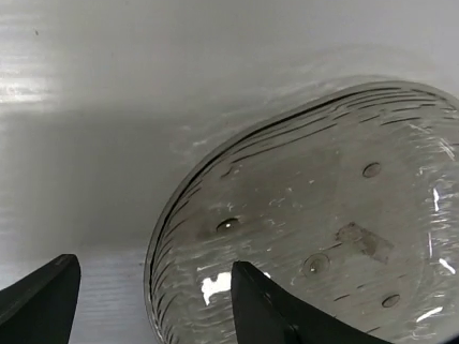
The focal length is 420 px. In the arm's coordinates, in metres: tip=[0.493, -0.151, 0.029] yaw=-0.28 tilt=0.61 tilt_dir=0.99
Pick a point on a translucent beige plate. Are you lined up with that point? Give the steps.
Translucent beige plate: pixel (341, 226)
Where the gripper would land if lowered vertically: (146, 252)
Offset right in the image ≈ 0.082 m
Offset up in the image ≈ 0.006 m
Image right, in the arm's axes = (cos(yaw), sin(yaw)) = (cos(-0.28), sin(-0.28)) = (0.961, -0.276)
Image up, in the arm's axes = (-sin(yaw), cos(yaw)) = (0.276, 0.961)
Move = offset right × image right + offset up × image up = 0.082 × (0.961, -0.276) + 0.006 × (0.276, 0.961) = (0.080, -0.017) m
New position = tip + move = (0.493, -0.151) + (0.080, -0.017) = (0.573, -0.168) m
Distance to move = √(0.080² + (-0.017)²) = 0.082 m
Lined up (within 0.02 m)? 0.082 ≥ 0.02, so no
